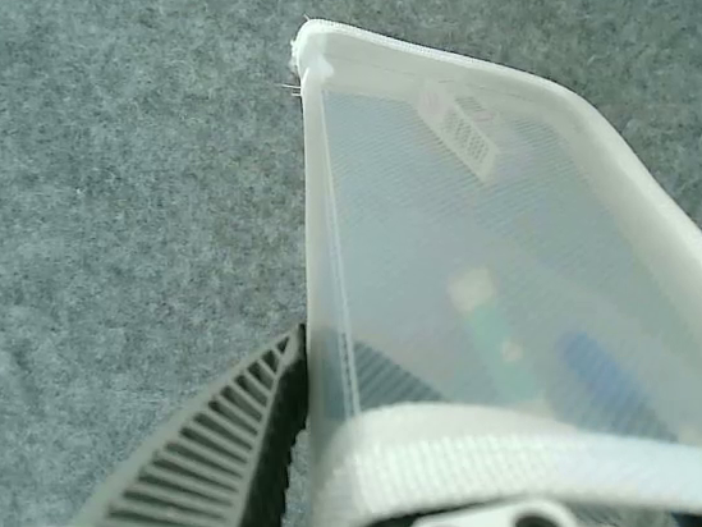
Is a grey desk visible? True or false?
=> true
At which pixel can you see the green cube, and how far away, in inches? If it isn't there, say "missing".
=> missing
